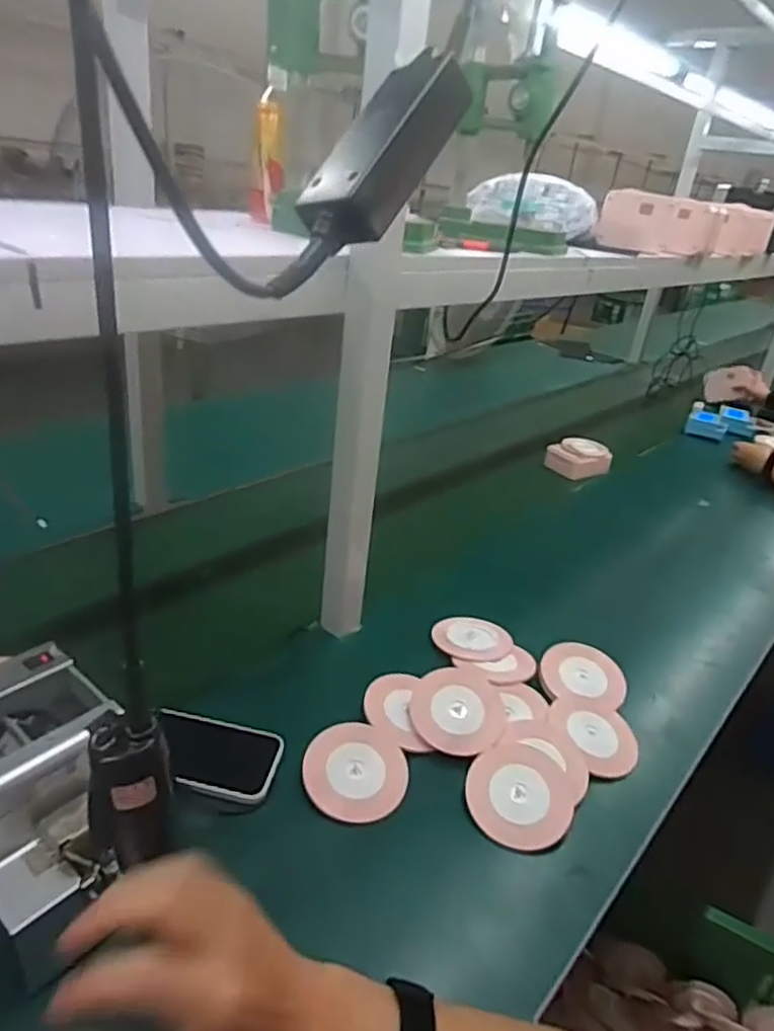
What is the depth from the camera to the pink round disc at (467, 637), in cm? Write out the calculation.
Opposite edges: (431, 639), (513, 642)
True size parallel to the image plane ≈ 10.6 cm
Size in pixels = √((513 − 431)² + (642 − 639)²) = 82 px
Focal length ≈ 660 px
Depth = focal length × true size ÷ size in pixels = 660 × 10.6 ÷ 82 = 85.3 cm
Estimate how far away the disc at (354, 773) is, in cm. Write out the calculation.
Opposite edges: (301, 773), (409, 773)
True size parallel to the image plane ≈ 10.6 cm
Size in pixels = 409 − 301 = 108 px
Depth = focal length × true size ÷ size in pixels = 660 × 10.6 ÷ 108 = 64.8 cm
